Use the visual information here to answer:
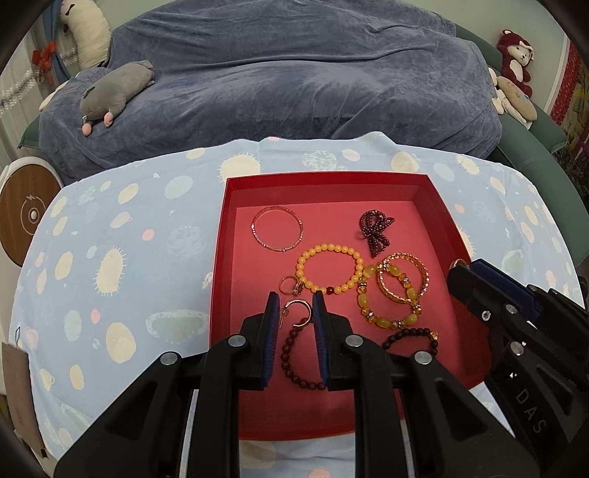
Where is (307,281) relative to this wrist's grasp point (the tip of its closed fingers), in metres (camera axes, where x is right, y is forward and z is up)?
(0.013, 0.083, -0.006)

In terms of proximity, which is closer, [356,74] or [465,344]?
[465,344]

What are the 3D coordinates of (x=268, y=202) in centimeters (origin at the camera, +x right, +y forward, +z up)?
(-3.1, 26.5, 4.3)

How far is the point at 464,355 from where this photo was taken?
166 millimetres

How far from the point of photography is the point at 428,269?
22.4 centimetres

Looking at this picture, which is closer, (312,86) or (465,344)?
(465,344)

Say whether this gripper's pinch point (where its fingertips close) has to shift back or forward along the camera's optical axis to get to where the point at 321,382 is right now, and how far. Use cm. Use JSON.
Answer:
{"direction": "forward", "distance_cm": 3.4}

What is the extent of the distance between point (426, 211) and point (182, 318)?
30.4 centimetres

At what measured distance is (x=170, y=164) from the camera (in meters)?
0.33

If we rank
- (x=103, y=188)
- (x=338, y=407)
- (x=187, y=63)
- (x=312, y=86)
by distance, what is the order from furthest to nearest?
(x=187, y=63)
(x=312, y=86)
(x=103, y=188)
(x=338, y=407)

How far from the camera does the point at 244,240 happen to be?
24.4cm

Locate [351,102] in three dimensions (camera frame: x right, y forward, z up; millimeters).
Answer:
(192, 654, 463)

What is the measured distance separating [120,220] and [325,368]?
13.26 inches

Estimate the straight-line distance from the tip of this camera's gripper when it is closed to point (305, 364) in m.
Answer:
0.09

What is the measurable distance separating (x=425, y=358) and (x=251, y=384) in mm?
60

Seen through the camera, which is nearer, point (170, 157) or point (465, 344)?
point (465, 344)

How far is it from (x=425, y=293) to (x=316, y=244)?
5.20 inches

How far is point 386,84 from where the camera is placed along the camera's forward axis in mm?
688

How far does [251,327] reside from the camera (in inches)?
3.49

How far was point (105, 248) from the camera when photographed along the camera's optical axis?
0.773ft

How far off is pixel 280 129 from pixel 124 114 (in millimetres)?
636

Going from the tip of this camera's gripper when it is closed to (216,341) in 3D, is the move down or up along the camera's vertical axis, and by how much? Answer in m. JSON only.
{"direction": "down", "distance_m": 0.041}

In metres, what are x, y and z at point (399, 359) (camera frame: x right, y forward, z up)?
(0.039, 0.069, -0.045)

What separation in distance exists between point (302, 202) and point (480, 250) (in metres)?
0.26

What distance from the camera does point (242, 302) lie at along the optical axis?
0.21 m

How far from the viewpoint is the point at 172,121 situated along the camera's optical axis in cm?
62.4

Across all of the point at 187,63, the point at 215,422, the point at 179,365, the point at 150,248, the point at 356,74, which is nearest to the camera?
the point at 215,422
